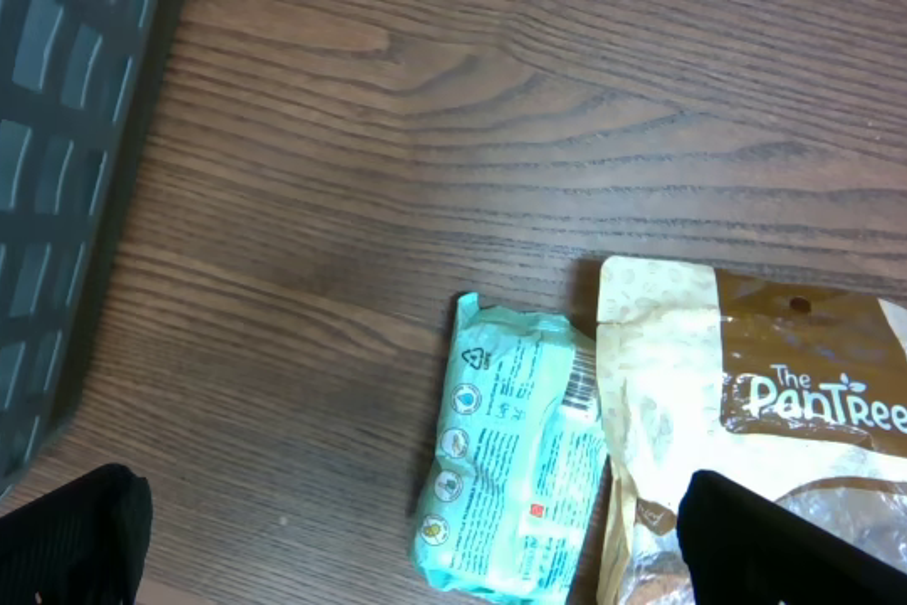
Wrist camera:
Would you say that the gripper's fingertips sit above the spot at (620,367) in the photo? No.
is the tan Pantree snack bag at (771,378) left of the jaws no
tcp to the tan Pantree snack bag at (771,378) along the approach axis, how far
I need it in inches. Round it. 4 in ahead.
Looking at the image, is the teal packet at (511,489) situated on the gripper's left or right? Right, no doubt.
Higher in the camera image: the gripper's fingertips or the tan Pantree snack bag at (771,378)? The tan Pantree snack bag at (771,378) is higher in the camera image.
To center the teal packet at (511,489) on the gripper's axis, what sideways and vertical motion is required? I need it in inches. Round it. Move 2 in right and 4 in down.
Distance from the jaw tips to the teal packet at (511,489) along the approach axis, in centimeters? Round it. Estimated 10 cm.
